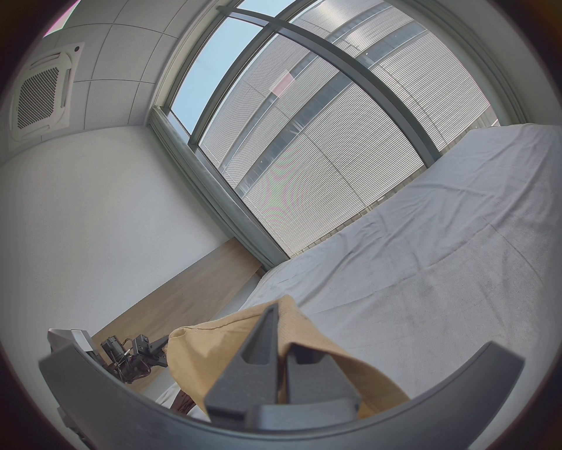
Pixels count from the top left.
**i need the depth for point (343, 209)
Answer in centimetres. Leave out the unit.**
108.1

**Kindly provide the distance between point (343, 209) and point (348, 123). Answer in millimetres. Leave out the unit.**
623

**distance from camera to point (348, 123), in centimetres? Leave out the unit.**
86.8

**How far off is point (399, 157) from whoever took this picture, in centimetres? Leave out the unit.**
80.3

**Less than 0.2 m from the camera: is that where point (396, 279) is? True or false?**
false

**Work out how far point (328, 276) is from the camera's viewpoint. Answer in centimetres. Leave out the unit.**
59.8

